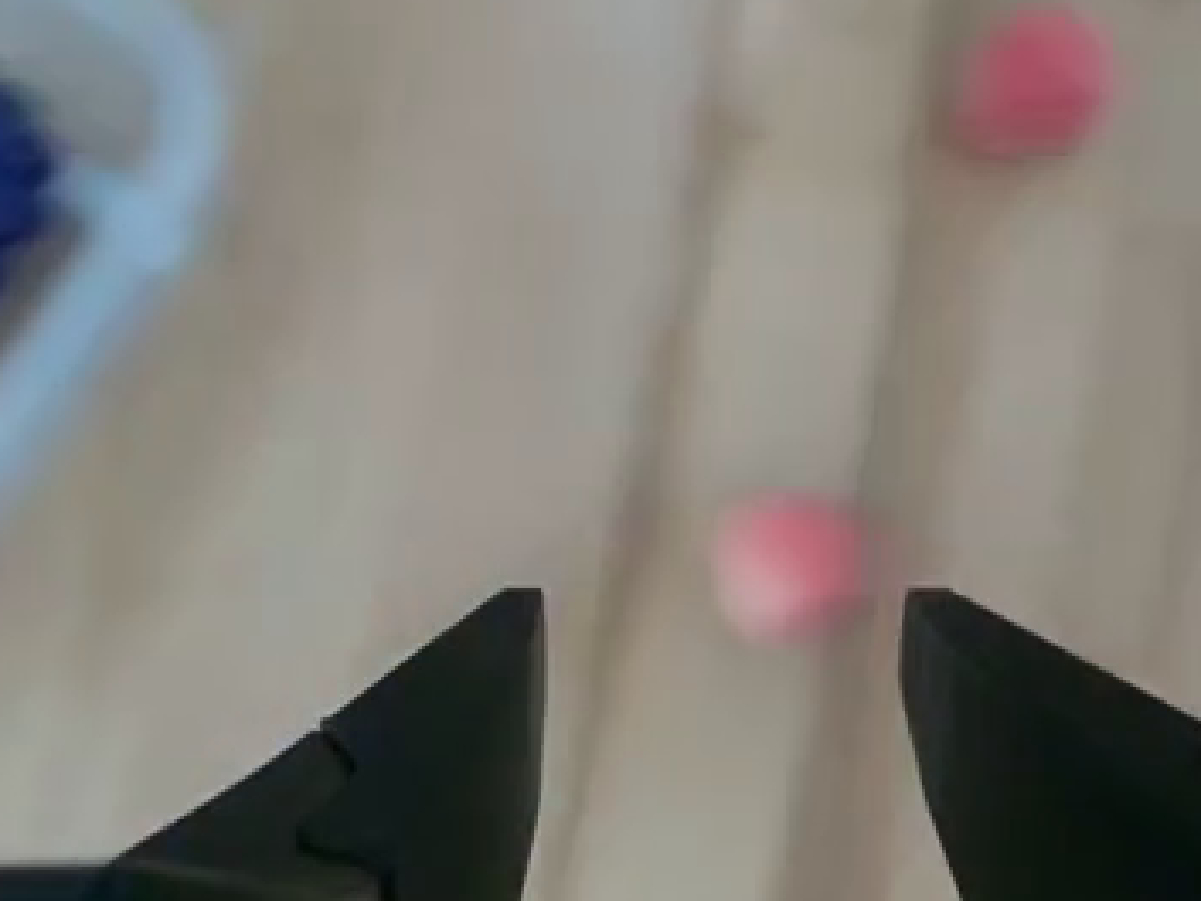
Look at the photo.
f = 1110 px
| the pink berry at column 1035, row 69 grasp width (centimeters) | 3 |
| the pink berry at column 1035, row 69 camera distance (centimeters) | 22 |
